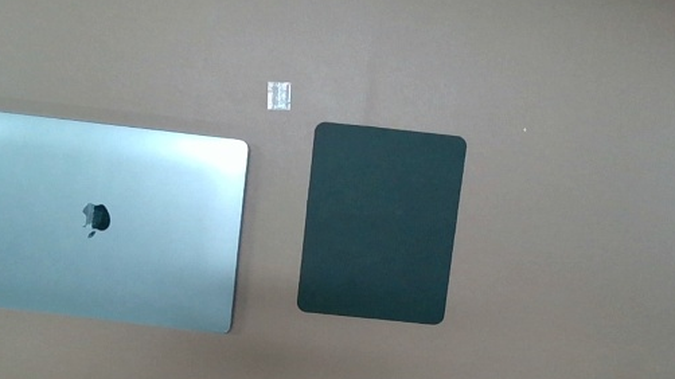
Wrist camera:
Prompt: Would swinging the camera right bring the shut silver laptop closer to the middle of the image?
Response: No.

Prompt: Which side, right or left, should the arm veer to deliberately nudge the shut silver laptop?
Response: Left.

